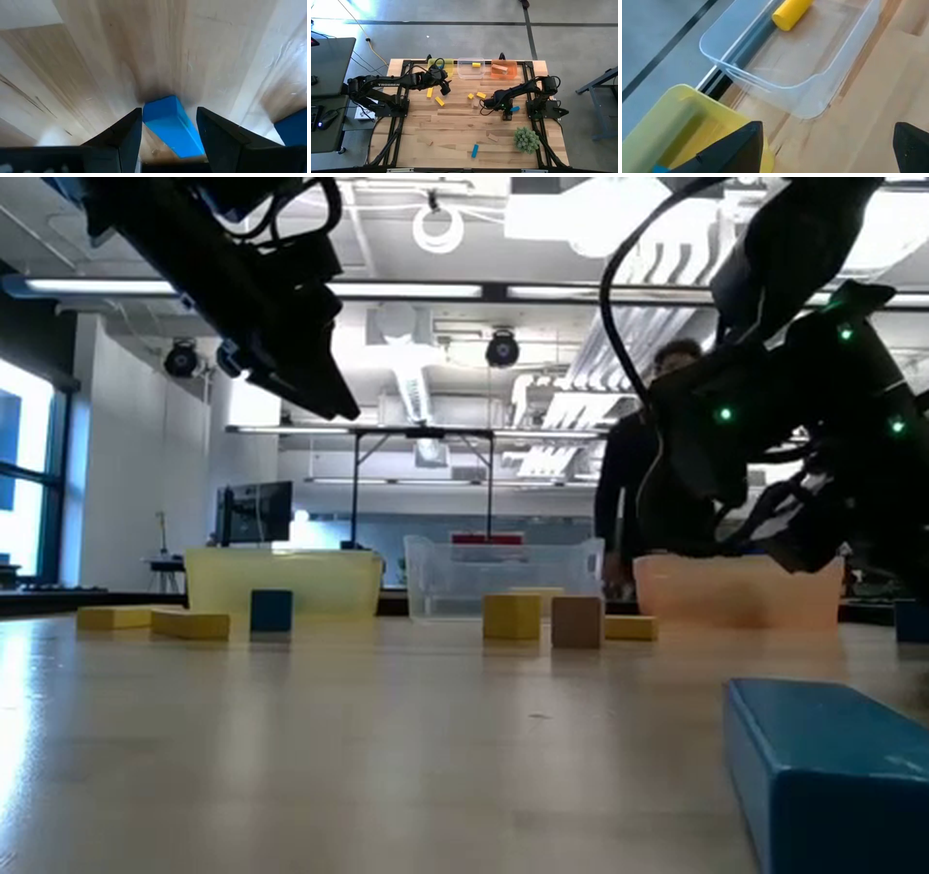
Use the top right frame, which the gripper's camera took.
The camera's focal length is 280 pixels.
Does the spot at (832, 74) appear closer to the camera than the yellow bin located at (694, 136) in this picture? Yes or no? yes
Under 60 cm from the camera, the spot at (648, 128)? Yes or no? yes
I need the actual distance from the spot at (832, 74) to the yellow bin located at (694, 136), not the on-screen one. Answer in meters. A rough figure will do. 0.18 m
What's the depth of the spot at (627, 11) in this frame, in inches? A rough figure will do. 90 in
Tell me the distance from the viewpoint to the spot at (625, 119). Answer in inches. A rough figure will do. 65 in
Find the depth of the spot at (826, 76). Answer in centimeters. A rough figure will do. 27 cm
